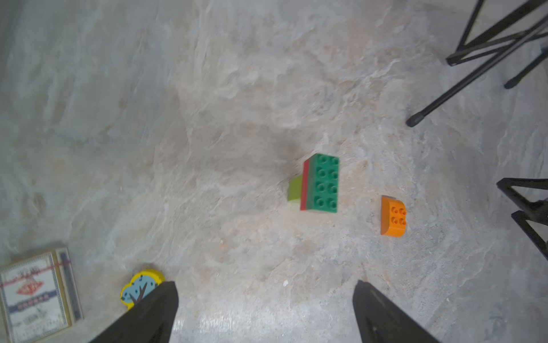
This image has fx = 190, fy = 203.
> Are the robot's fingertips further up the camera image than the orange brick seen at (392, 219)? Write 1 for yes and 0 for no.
0.
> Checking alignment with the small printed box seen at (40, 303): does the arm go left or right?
Easy: left.
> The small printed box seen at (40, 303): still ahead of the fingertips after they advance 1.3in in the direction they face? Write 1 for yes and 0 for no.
1
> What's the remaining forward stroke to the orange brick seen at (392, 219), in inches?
Approximately 7.4in.
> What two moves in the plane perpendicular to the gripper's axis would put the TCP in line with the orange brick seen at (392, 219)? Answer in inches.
The in-plane displacement from the gripper axis to the orange brick seen at (392, 219) amounts to 8.1in to the right and 4.1in down.
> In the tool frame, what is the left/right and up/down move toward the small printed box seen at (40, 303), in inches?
It's 9.8in to the left and 4.7in down in the gripper's frame.
